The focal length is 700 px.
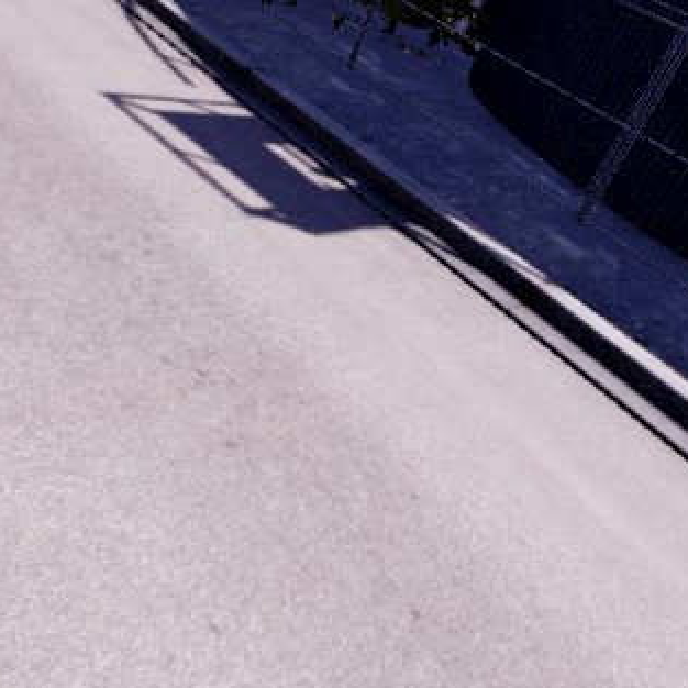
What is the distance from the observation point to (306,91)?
1047cm

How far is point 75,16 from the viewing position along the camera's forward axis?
895cm

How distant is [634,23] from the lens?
10641 millimetres

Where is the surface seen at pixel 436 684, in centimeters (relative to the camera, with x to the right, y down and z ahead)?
(42, 146, 330)

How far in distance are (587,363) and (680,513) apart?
161cm

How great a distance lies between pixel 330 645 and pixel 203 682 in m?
0.57

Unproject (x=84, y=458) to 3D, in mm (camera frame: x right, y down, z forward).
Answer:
(-1209, 508, 3562)

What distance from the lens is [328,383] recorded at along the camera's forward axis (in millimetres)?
4735

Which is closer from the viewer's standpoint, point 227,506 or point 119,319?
point 227,506

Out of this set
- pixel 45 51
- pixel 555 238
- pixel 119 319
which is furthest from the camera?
pixel 555 238

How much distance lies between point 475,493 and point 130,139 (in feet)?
14.9

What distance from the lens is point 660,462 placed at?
5.52 meters

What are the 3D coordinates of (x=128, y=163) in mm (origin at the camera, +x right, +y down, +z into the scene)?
(-1866, -1613, 6175)

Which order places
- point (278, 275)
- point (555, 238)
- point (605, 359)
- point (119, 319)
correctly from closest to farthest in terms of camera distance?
point (119, 319) → point (278, 275) → point (605, 359) → point (555, 238)

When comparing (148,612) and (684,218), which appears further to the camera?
(684,218)

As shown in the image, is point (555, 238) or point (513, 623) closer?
point (513, 623)

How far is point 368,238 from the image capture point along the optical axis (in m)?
6.83

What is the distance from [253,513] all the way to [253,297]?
1.95 metres

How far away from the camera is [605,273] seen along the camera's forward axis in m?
8.51

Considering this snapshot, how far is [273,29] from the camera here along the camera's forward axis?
12.5 metres

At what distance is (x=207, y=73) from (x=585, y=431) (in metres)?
6.68

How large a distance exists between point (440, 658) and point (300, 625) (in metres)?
0.68

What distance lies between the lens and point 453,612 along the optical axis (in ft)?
12.0
